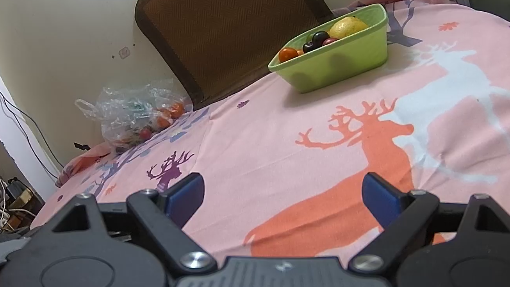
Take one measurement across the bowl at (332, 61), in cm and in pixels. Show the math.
Physical span ≈ 15.1 cm
Edges: (276, 73), (386, 31)
Apparent span = √((386 - 276)² + (73 - 31)²) = 118 px
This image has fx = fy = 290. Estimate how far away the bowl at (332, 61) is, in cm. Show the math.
Depth = focal length · physical span / apparent span = 290 · 15.1 / 118 = 37.1 cm
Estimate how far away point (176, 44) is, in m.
0.65
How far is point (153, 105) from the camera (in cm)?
67.4
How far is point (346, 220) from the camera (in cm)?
18.5
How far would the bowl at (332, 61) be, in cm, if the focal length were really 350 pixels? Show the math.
Depth = focal length · physical span / apparent span = 350 · 15.1 / 118 = 44.8 cm
